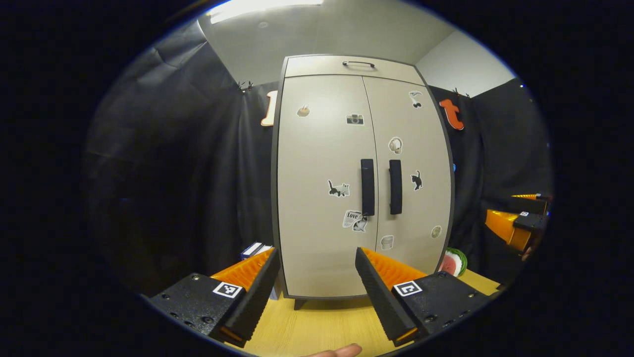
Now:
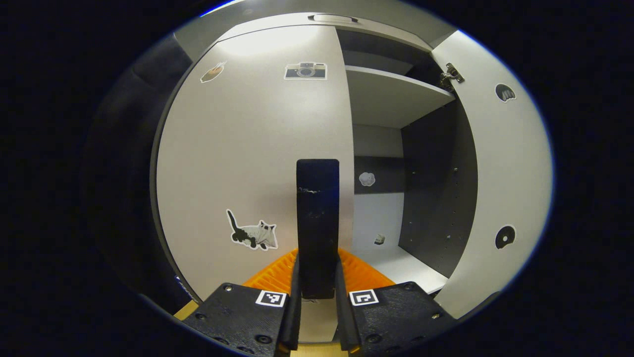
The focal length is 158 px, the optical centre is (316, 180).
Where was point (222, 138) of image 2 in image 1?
[324, 150]
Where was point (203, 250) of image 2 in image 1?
[309, 202]
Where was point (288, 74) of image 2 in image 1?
[347, 121]
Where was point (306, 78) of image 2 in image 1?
[355, 124]
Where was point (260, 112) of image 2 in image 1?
[340, 140]
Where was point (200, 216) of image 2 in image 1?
[312, 184]
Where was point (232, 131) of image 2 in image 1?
[328, 147]
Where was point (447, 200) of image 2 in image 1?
hidden
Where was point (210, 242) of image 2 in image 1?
[315, 197]
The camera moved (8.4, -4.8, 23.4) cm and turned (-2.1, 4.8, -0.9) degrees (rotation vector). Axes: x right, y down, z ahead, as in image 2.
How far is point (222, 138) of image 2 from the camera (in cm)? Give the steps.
In image 1: (324, 150)
Lens distortion: too large to triangulate
Estimated depth ≈ 13.4 cm
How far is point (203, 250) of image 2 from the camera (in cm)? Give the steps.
In image 1: (309, 202)
Lens distortion: too large to triangulate
Estimated depth ≈ 13.3 cm
